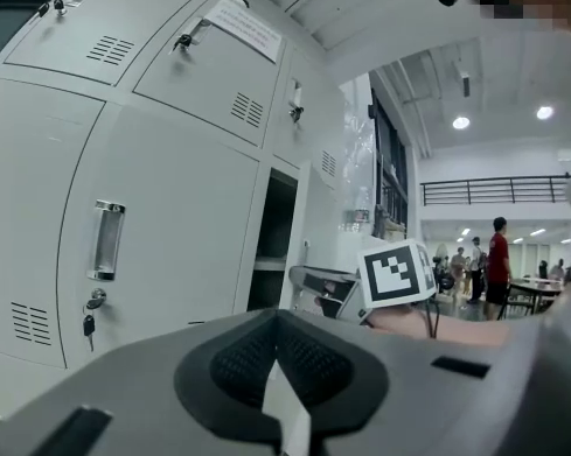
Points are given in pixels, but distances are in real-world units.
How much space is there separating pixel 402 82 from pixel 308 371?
5.273 m

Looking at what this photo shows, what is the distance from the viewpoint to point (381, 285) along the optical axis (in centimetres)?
17.3

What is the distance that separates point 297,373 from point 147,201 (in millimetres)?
272

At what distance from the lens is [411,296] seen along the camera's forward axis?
153mm

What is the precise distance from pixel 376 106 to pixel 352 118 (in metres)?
3.698

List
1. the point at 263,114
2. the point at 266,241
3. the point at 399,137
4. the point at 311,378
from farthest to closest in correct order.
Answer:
1. the point at 399,137
2. the point at 266,241
3. the point at 263,114
4. the point at 311,378

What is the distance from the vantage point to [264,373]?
8.9 centimetres

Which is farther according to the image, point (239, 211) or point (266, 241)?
point (266, 241)

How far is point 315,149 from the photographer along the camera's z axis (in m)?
0.473

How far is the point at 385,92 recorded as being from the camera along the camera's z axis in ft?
10.433

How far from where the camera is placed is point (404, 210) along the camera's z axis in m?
4.381

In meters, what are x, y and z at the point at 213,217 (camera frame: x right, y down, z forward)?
(-0.122, -0.018, 0.284)

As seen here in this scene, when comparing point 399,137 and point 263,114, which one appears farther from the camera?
point 399,137

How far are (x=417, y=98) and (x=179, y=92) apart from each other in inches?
220.96

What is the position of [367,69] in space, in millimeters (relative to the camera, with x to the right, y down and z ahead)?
(672, -1256, 1057)

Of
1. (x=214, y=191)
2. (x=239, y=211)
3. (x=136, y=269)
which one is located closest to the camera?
(x=136, y=269)

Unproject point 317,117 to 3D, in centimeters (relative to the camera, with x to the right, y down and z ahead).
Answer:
(9.9, -33.4, 47.9)

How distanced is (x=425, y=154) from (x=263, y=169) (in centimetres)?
717.6

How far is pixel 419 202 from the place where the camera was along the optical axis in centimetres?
474.5

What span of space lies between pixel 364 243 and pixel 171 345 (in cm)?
57.7

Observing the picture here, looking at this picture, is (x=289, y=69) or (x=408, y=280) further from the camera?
(x=289, y=69)

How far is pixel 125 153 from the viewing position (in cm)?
18.6

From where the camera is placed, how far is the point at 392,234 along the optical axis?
2337 mm
